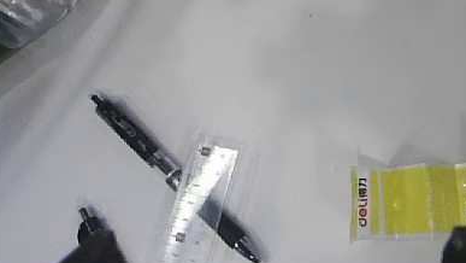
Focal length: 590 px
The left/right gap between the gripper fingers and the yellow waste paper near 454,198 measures 9.6 centimetres to the right.
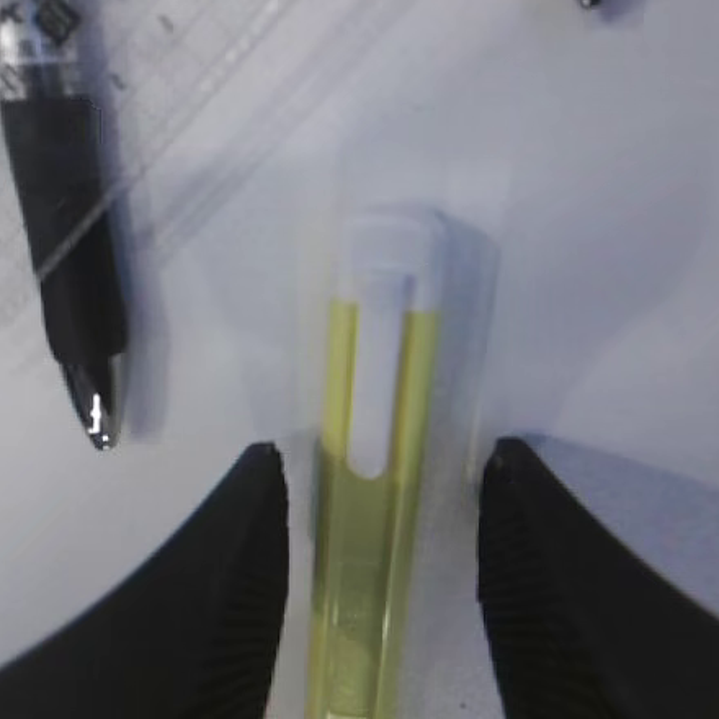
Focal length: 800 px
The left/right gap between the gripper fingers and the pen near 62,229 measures 4.4 centimetres to the left.
